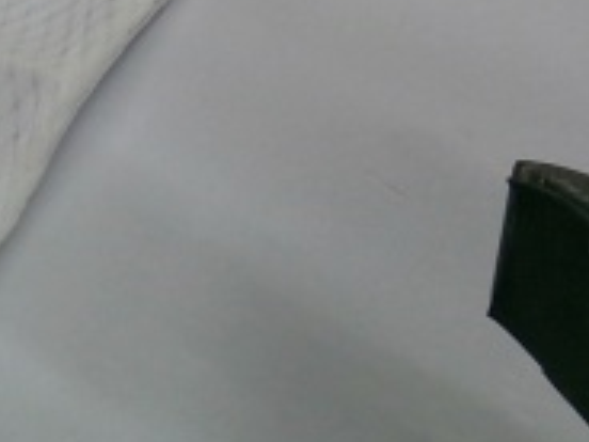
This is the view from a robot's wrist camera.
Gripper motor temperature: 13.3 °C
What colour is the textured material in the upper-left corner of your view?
It is whitish, with a slight grey tint.

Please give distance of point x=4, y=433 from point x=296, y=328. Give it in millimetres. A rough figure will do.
61 mm

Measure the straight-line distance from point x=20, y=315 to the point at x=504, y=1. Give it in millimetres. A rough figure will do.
142 mm

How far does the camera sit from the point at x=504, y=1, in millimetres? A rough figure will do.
185 mm

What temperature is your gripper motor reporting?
My gripper motor is reporting 13.3 °C.

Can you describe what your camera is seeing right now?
Most of the view is a plain, pale grey surface with soft shading across it. A whitish, textured piece of material that looks like fabric covers the upper-left corner, and a dark, angular object, possibly part of my gripper, comes in from the right edge.

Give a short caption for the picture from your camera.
Plain grey surface with whitish material in one corner

